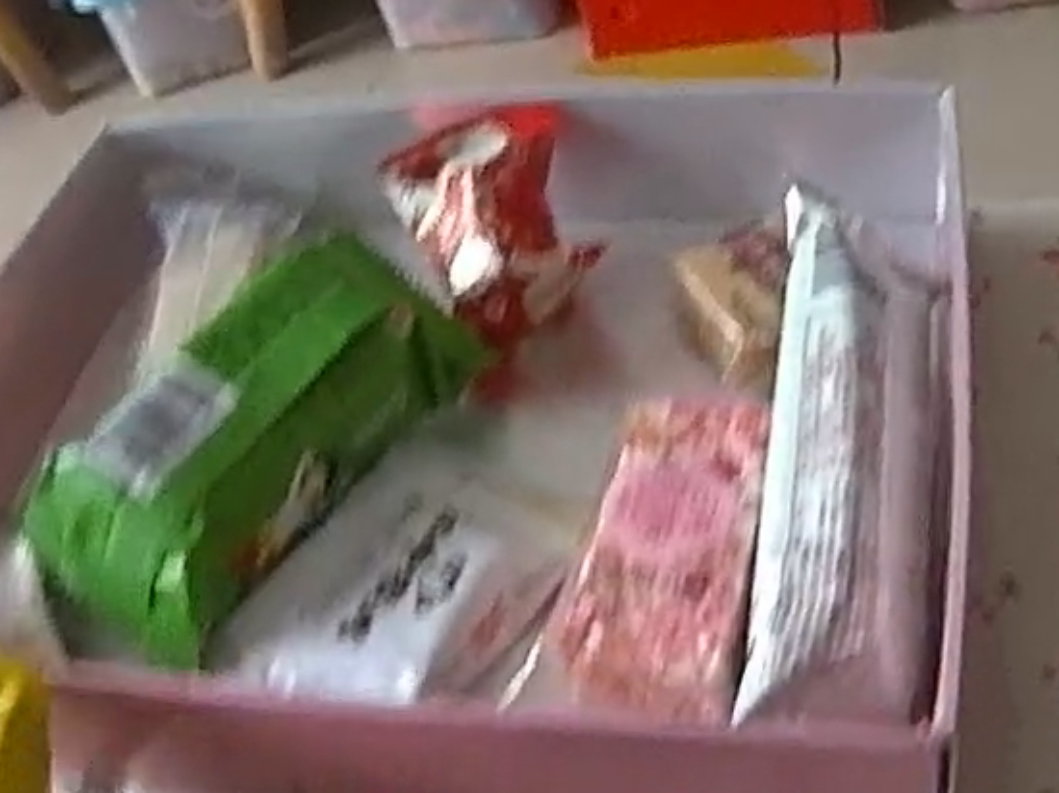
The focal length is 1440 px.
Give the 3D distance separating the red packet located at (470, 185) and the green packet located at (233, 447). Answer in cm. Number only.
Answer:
10.3
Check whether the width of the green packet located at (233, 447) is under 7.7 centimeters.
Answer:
Yep
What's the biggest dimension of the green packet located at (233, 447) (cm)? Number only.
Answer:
10.7
